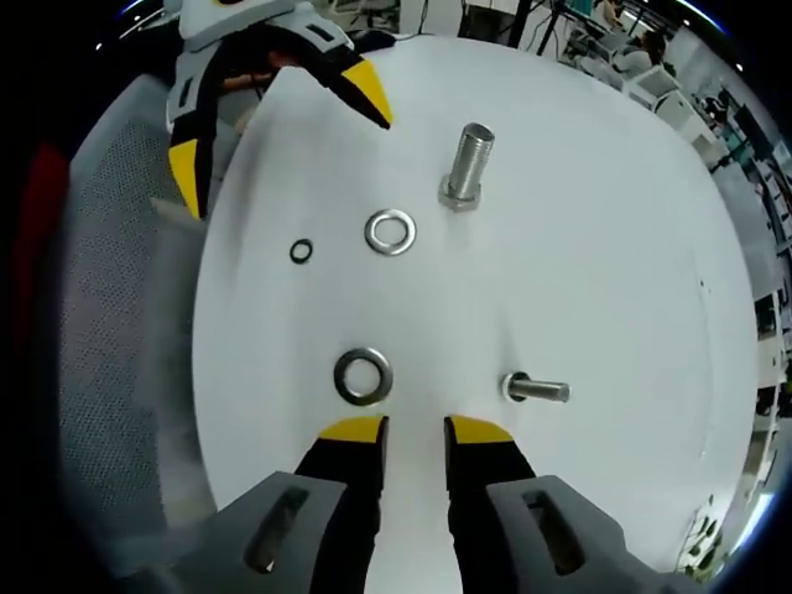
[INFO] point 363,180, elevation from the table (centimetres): 0.0
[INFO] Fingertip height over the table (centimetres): 2.4
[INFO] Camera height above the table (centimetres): 16.0
